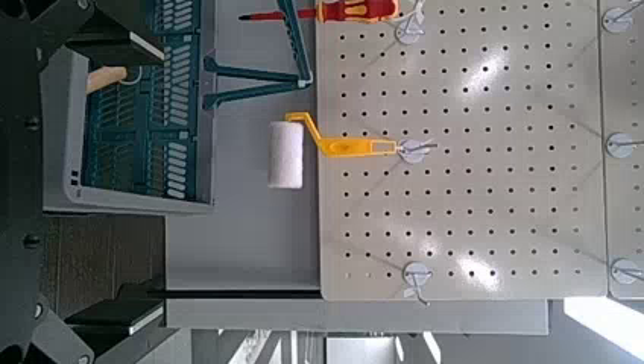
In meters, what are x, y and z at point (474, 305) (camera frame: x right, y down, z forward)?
(0.225, 0.182, 0.486)

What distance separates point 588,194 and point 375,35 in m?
0.374

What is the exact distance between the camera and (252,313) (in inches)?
19.82

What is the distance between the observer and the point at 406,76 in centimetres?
47.4

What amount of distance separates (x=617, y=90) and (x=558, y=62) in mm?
88

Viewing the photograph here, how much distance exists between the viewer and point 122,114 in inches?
14.91

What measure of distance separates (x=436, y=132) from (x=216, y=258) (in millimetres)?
392

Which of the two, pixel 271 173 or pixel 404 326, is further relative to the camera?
pixel 404 326

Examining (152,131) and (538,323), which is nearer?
(152,131)

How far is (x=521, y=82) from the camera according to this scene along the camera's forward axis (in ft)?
1.512

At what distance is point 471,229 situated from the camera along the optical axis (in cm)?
46.1

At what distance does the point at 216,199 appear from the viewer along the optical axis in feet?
1.749

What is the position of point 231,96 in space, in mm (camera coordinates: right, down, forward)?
(-104, -100, 373)

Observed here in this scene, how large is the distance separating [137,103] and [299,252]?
11.93 inches

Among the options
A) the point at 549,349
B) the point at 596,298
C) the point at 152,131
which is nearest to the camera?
the point at 152,131

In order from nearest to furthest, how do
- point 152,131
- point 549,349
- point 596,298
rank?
1. point 152,131
2. point 596,298
3. point 549,349

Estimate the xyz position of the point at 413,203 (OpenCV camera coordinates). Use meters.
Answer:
(0.128, 0.028, 0.468)

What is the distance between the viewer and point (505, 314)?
19.05 inches

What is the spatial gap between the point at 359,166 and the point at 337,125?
0.222 feet

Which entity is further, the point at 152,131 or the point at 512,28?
the point at 512,28

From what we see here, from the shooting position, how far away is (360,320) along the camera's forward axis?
49.4 centimetres

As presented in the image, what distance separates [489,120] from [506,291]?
0.797 feet

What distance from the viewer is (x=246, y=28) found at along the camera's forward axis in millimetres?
534
